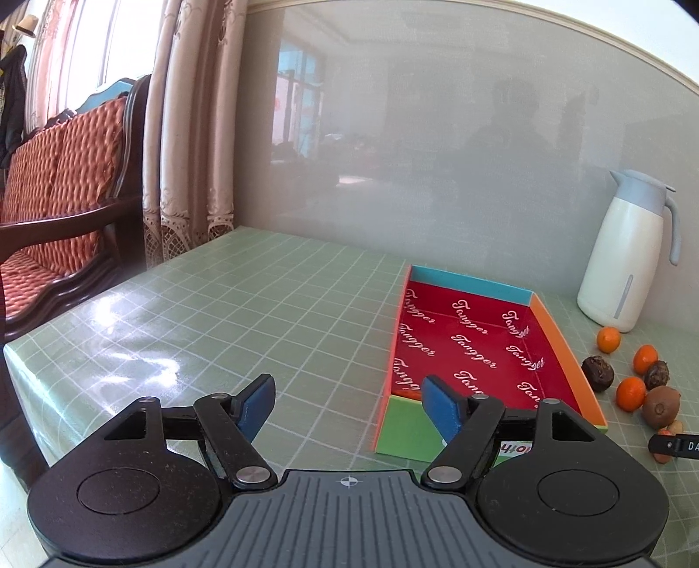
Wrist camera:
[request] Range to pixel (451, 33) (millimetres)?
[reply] Approx. 428 mm.
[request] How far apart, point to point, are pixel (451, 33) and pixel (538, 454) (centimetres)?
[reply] Approx. 66.2 cm.
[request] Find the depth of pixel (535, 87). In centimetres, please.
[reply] Approx. 42.0 cm.
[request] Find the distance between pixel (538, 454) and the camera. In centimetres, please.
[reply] Approx. 6.2 cm.
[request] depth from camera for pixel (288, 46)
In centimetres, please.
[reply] Approx. 52.6 cm.
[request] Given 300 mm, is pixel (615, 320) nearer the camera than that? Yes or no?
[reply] No.
